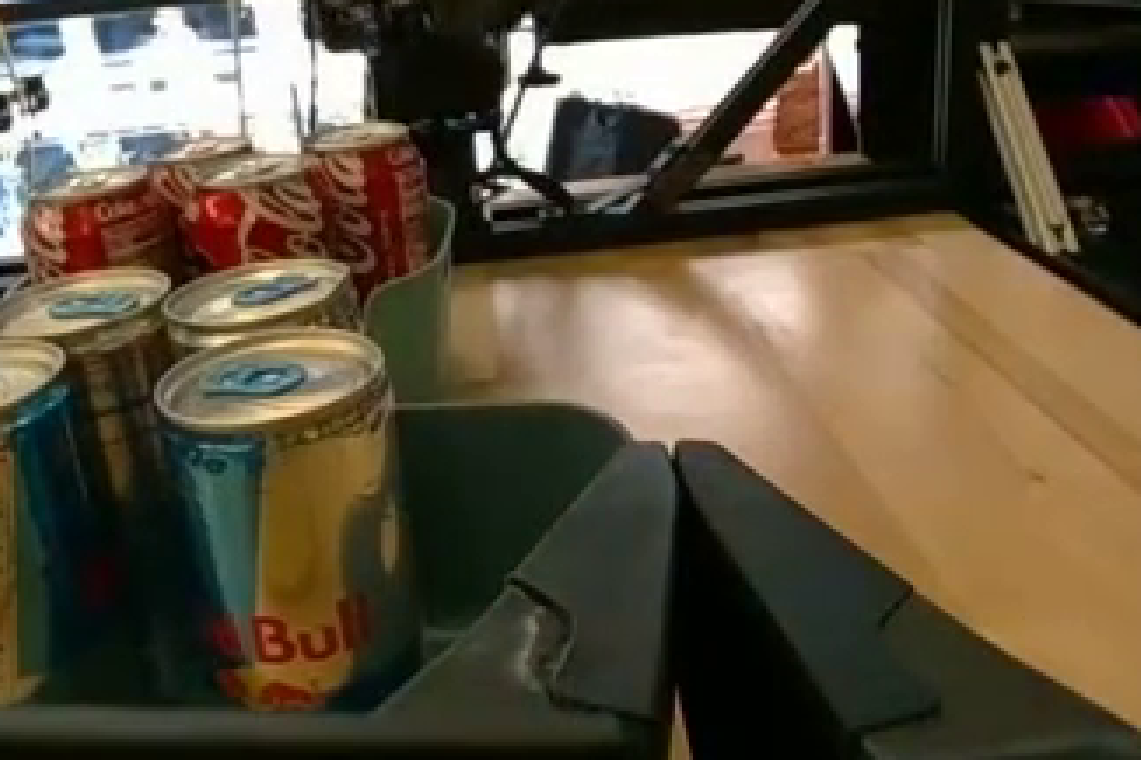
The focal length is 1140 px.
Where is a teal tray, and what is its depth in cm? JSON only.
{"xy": [502, 464], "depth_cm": 37.4}
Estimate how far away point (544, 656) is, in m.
0.064
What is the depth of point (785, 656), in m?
0.067
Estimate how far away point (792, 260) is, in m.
0.742
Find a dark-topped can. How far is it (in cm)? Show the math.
Location: (285, 292)
Opposite edges: (170, 318), (353, 288)
Span in the image = sqrt((353 - 170)**2 + (318 - 288)**2) = 185 px
True span ~ 5.0 cm
Depth = focal length * true span / span in the image = 1140 * 5.0 / 185 = 30.8 cm
